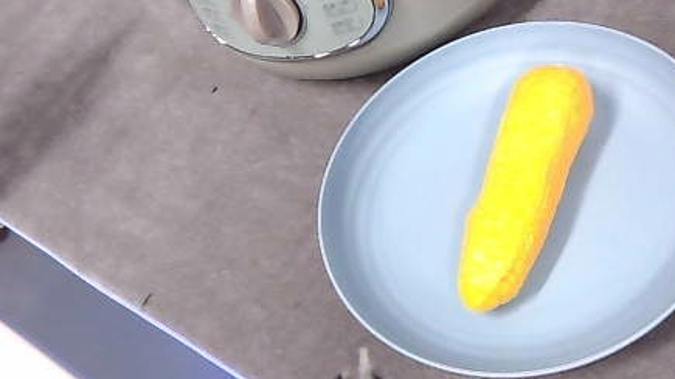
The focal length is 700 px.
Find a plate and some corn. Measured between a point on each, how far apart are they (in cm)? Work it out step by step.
Plate: at (643, 218), depth ~ 33.0 cm
Corn: at (550, 106), depth ~ 33.3 cm
Difference in the image plane ~ 6.8 cm
Depth difference = 33.3 - 33.0 = 0.3 cm
Straight-line distance = sqrt(difference in the image plane**2 + depth difference**2) = sqrt(6.8**2 + 0.3**2) = 6.8 cm
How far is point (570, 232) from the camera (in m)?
0.34
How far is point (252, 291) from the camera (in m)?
0.39
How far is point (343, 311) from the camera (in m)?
0.37
